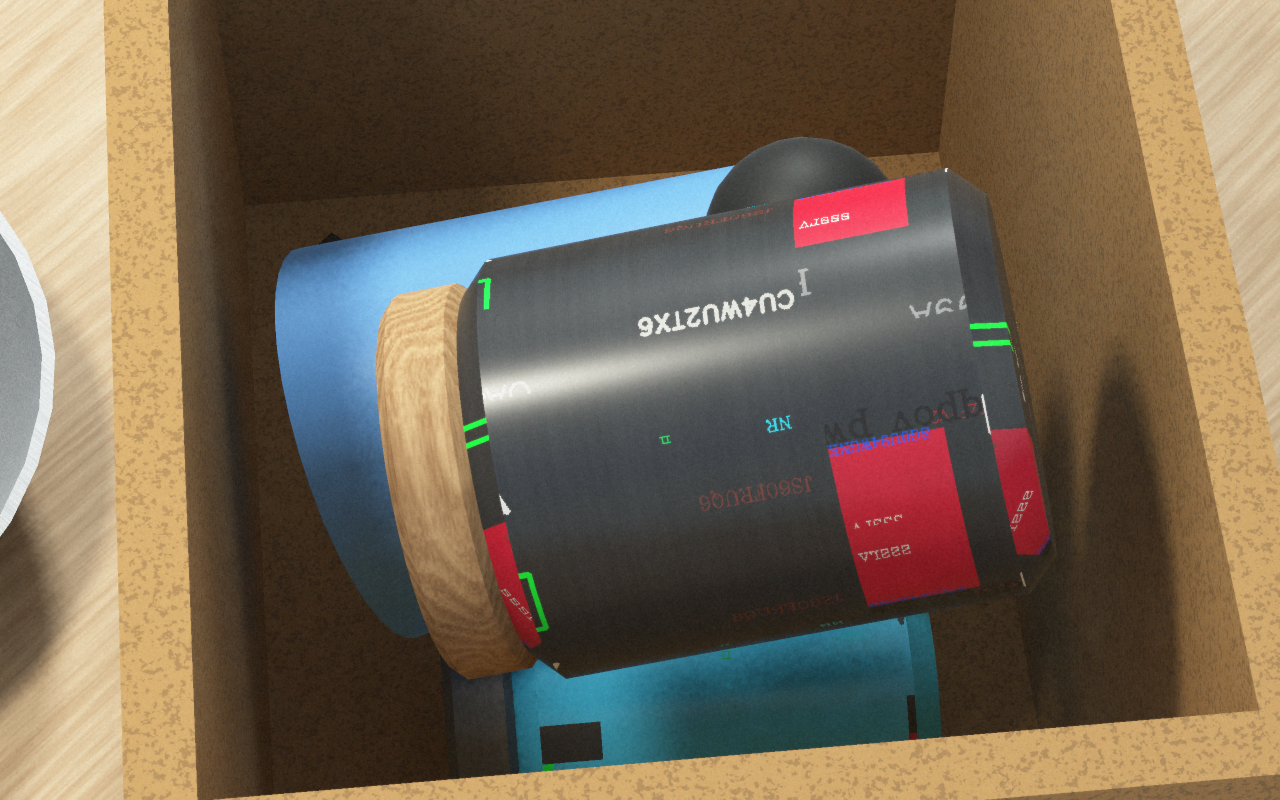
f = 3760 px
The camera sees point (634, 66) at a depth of 914 mm.
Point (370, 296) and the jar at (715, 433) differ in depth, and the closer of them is the jar at (715, 433).
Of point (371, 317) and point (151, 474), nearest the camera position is point (151, 474).
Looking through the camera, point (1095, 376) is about 754 mm away.
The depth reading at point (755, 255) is 664 mm.
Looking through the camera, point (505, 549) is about 660 mm away.
